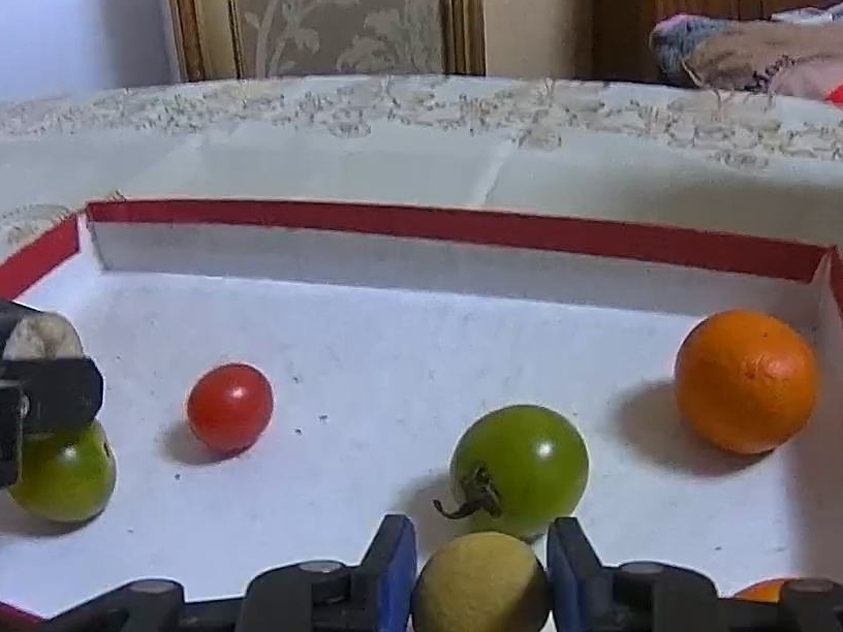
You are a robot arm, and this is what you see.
Question: Which half of a mirrored copy of this photo contains the red tomato near (230,402), left or right?
Answer: right

Question: If this image were shown on a transparent display and viewed from its back, is the small yellow-green round fruit near (482,593) to the right or left of the red tomato near (230,402)?
Answer: left

Question: Pulled directly away from the camera, would the green tomato near (517,463) lead the way ahead of the small yellow-green round fruit near (482,593)?
Answer: yes

Question: With one ping from a sonar on the camera, would it pick up the echo off the red tomato near (230,402) after the one off the small yellow-green round fruit near (482,593)?
Answer: yes

